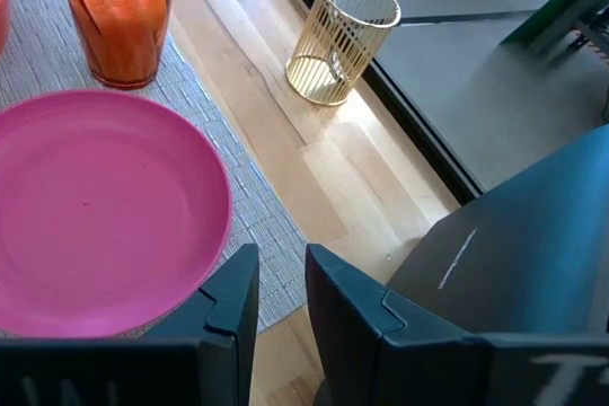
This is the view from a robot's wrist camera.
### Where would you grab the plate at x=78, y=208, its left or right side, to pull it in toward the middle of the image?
Right.

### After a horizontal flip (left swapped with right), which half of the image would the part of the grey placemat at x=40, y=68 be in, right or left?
Right.

